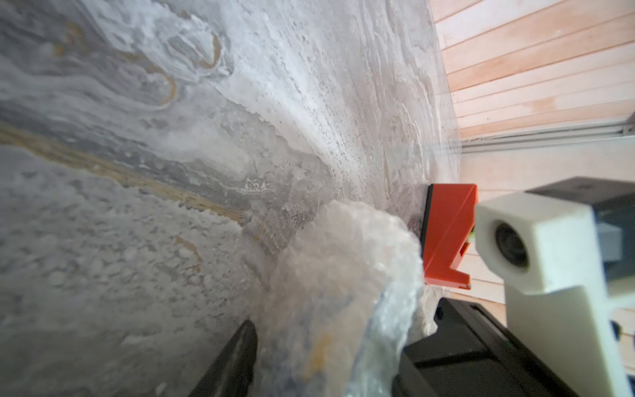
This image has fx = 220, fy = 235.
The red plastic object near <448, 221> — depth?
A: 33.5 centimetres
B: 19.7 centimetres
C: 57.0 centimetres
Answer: A
